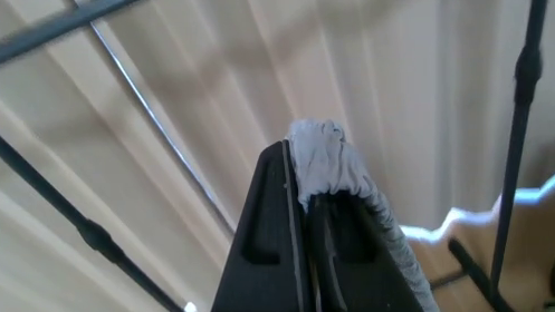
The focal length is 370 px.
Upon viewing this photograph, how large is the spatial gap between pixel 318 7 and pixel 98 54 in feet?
1.36

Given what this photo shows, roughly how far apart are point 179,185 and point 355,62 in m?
0.51

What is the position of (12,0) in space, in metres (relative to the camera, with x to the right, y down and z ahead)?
(-0.459, -0.270, 0.622)

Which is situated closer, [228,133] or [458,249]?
[228,133]

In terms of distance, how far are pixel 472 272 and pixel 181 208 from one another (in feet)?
2.96

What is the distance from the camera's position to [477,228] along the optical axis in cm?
121.7

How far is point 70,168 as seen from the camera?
779 millimetres

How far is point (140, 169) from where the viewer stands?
87.9 centimetres

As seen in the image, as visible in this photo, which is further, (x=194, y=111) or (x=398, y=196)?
(x=398, y=196)

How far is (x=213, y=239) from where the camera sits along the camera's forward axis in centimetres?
106.0

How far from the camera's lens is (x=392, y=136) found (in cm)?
96.5

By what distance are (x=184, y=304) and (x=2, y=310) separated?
57.6 centimetres

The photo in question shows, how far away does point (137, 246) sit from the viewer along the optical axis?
0.99m

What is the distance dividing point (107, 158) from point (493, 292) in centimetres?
110.8

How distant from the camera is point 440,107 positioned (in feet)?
2.93

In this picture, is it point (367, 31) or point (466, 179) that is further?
point (466, 179)

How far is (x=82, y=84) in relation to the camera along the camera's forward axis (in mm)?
724

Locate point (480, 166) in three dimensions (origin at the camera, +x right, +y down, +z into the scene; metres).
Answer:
(0.594, 0.031, 1.070)

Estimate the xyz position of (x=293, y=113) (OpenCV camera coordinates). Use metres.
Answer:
(0.037, -0.104, 0.882)

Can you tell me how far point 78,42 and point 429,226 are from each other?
111.2 cm

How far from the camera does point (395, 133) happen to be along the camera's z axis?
95.9 cm
